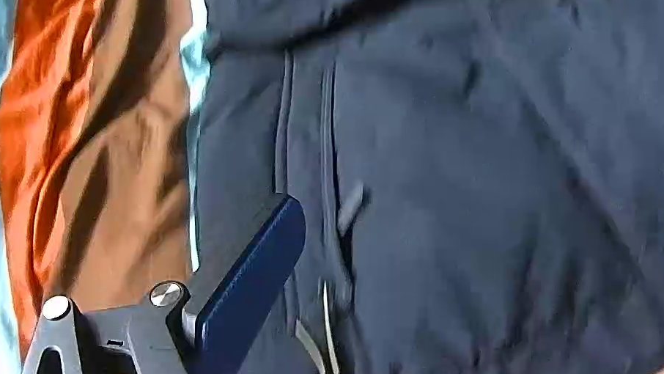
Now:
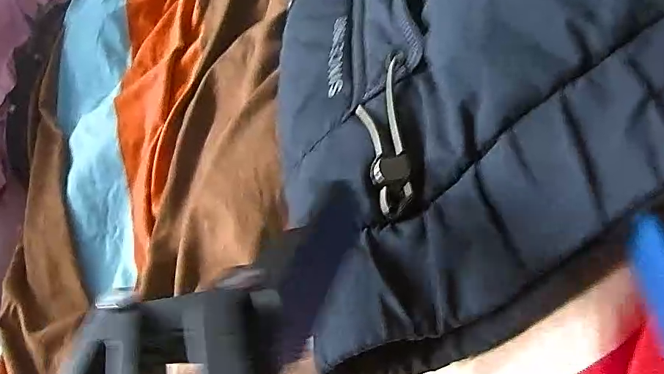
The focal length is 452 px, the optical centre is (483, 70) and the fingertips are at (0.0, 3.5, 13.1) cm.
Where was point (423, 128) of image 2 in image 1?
[353, 360]
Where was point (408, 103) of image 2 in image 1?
[340, 336]
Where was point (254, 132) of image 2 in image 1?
[160, 259]
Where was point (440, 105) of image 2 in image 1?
[364, 347]
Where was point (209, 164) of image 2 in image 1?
[114, 273]
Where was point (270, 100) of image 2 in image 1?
[176, 229]
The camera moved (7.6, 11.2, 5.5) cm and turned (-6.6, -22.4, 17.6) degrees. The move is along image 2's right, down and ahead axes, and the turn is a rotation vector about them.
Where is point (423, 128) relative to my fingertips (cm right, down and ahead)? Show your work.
Match in image 1: (353, 360)
Lens distortion: significant, but it mostly cancels in the depth
Corrected for the turn = (353, 360) rotated by (6.6, 22.4, -17.6) degrees = (613, 290)
Shift in x = 613 - 423 = 190 px
Pixels from centre = 613 - 483 = 130 px
Depth = (focal length * move right - pixels from centre * move ahead) / shift = (452 * 7.6 - 130 * 5.5) / 190 = (3435.2 - 715) / 190 = 2720.2 / 190 = 14.3 cm
Right of the camera = (x - centre x) * depth / focal length = (423 - 483) * 14.3 / 452 = -1.9 cm
Down from the camera = (y - centre y) * depth / focal length = (128 - 70) * 14.3 / 452 = 1.8 cm
From the fingertips = (right, down, depth) - fingertips = (-1.9, 1.8, 14.3) - (0.0, 3.5, 13.1) = (-1.9, -1.7, 1.2) cm
Between the fingers? no
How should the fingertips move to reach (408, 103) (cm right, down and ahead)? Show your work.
Match in image 1: (340, 336)
Lens distortion: significant, but it mostly cancels in the depth
Corrected for the turn = (340, 336) rotated by (6.6, 22.4, -17.6) degrees = (595, 270)
Shift in x = 595 - 408 = 187 px
Pixels from centre = 595 - 483 = 112 px
Depth = (focal length * move right - pixels from centre * move ahead) / shift = (452 * 7.6 - 112 * 5.5) / 187 = (3435.2 - 616) / 187 = 2819.2 / 187 = 15.1 cm
Right of the camera = (x - centre x) * depth / focal length = (408 - 483) * 15.1 / 452 = -2.5 cm
Down from the camera = (y - centre y) * depth / focal length = (103 - 70) * 15.1 / 452 = 1.1 cm
From the fingertips = (right, down, depth) - fingertips = (-2.5, 1.1, 15.1) - (0.0, 3.5, 13.1) = (-2.5, -2.4, 2.0) cm
Between the fingers? no
